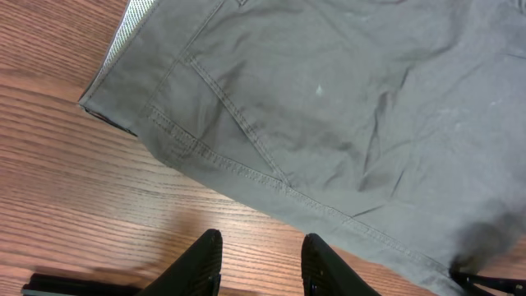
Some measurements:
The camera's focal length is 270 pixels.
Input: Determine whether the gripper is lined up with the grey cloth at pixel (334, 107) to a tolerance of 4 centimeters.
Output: Nope
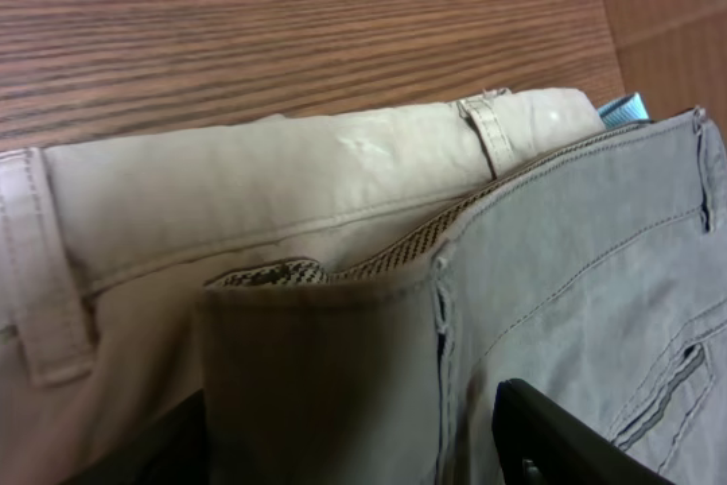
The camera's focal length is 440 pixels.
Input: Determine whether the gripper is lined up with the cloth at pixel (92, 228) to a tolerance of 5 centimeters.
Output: Nope
